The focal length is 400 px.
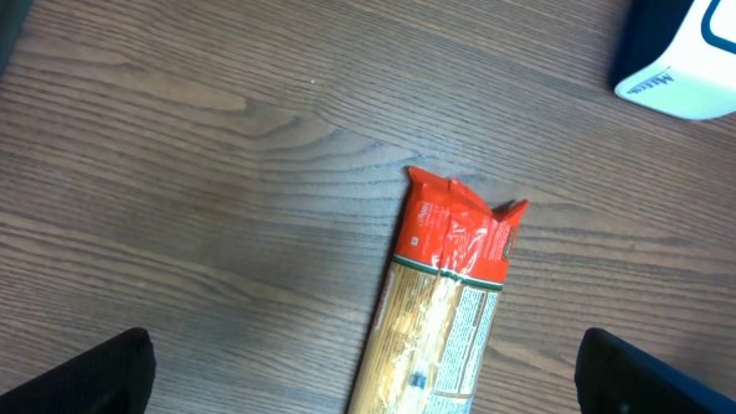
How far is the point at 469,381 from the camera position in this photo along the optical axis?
0.922 ft

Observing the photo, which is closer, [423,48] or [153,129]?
[153,129]

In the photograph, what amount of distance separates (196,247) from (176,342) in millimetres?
70

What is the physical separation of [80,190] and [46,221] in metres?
0.030

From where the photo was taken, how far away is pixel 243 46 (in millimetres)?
287

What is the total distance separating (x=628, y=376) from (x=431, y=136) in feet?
0.820

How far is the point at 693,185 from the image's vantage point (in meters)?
0.346

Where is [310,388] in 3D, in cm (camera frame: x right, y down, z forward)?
(-4.3, 13.5, 29.7)

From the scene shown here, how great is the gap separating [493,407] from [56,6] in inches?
17.05

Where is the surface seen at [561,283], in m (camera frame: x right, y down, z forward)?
(0.156, 0.062, 0.328)

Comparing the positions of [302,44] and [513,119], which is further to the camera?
[513,119]

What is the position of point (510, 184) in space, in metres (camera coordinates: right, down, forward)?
(0.112, -0.018, 0.320)

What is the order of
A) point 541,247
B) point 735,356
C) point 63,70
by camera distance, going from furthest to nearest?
point 735,356, point 541,247, point 63,70

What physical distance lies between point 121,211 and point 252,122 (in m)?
0.110

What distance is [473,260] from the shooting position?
27.6cm

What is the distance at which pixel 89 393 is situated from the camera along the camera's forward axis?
72mm

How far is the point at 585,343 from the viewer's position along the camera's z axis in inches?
3.45

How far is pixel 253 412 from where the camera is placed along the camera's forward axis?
0.953 feet

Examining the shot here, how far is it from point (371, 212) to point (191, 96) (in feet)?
0.503

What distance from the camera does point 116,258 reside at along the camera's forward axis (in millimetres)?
275

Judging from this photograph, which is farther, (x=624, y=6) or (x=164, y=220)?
(x=624, y=6)

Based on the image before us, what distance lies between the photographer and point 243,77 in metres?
0.287

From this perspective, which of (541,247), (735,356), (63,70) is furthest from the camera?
(735,356)
